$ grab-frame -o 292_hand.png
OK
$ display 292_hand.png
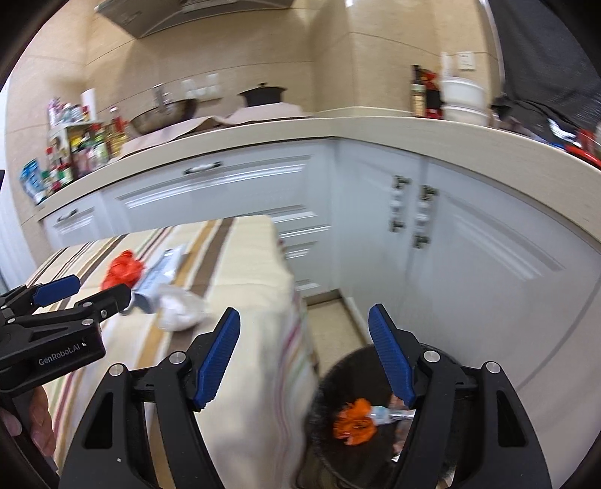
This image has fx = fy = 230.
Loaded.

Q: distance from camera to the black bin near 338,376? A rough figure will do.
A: I'd estimate 33 centimetres.
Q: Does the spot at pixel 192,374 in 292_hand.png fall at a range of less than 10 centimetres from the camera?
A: Yep
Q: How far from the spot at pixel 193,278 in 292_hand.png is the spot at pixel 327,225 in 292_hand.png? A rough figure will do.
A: Straight line: 61 centimetres.
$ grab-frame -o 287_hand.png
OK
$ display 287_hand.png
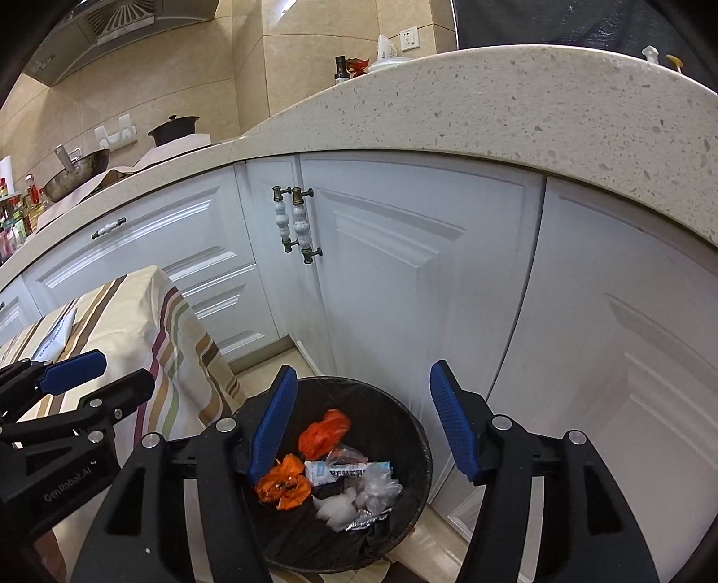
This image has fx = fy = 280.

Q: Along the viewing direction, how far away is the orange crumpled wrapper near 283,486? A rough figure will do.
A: 31 centimetres or so.
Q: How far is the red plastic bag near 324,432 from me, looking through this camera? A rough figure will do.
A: Close to 35 centimetres.
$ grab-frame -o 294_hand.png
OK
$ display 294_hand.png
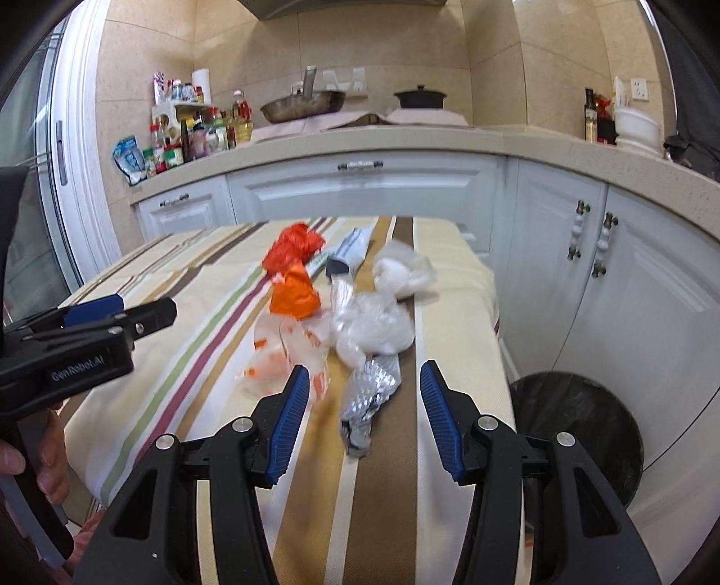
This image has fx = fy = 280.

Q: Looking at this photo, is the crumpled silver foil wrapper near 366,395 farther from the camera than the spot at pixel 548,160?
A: Nope
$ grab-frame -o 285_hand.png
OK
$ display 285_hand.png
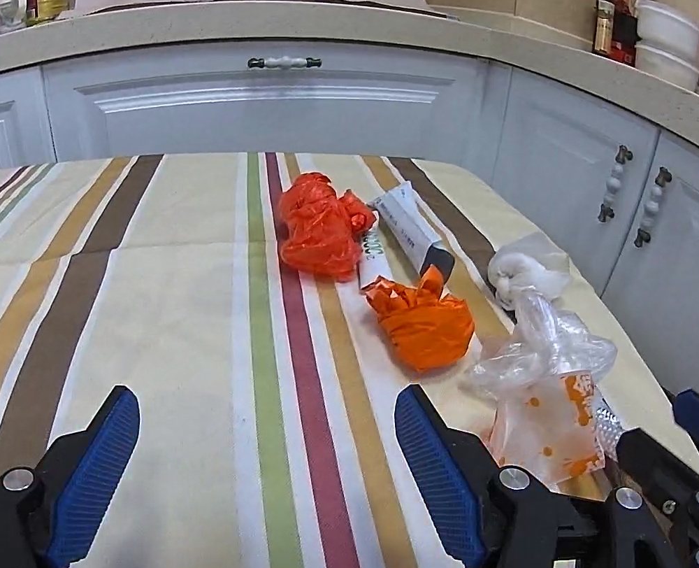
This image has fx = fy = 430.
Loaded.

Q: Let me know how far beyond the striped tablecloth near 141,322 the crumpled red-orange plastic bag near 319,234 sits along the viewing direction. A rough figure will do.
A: It's 4 centimetres farther away.
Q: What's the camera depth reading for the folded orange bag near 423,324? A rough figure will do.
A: It's 20 centimetres away.
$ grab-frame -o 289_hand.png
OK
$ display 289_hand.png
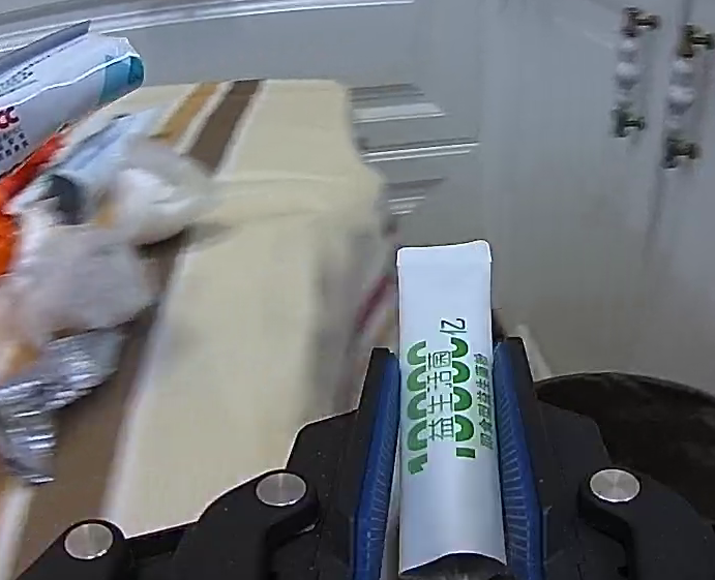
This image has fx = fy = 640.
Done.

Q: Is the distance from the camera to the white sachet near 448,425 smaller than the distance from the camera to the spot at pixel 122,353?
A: Yep
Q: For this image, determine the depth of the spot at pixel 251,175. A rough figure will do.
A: That's 35 centimetres.
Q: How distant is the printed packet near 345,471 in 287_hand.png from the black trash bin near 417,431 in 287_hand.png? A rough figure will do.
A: Just about 13 centimetres.
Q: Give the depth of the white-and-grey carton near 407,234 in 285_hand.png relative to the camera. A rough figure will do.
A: Its depth is about 28 centimetres.
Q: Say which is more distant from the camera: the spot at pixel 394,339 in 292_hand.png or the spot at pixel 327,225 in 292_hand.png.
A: The spot at pixel 327,225 in 292_hand.png sits farther back.
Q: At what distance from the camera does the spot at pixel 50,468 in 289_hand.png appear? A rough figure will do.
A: Close to 18 centimetres.
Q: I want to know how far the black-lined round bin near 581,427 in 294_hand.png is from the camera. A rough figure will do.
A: I'd say 31 centimetres.
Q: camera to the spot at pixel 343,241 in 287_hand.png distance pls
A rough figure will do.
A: I'd estimate 34 centimetres.
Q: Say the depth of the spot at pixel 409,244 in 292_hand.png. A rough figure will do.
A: 44 centimetres or so.
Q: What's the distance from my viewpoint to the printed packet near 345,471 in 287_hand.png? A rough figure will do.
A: It's 33 centimetres away.
